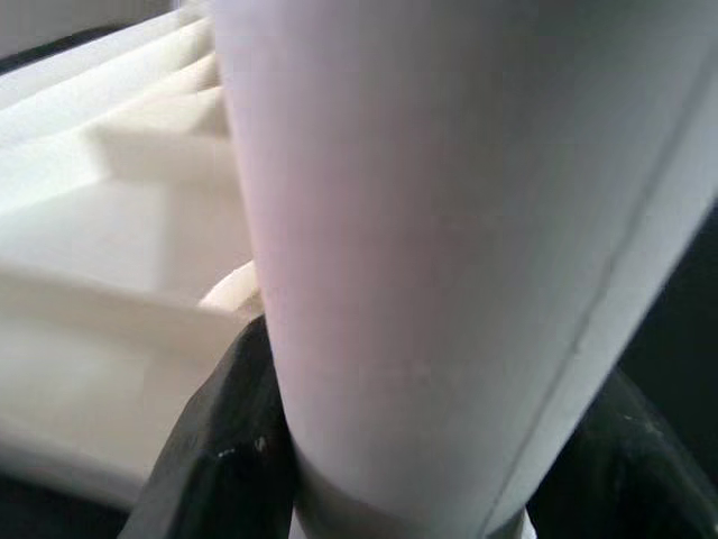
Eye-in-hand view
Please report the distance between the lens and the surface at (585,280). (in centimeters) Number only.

5.0

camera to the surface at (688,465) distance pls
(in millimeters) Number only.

55

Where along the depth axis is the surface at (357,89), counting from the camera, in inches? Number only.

1.6

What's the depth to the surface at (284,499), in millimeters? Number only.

62

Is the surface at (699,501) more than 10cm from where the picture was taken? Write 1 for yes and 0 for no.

0

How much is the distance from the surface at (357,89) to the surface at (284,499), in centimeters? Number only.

5.3

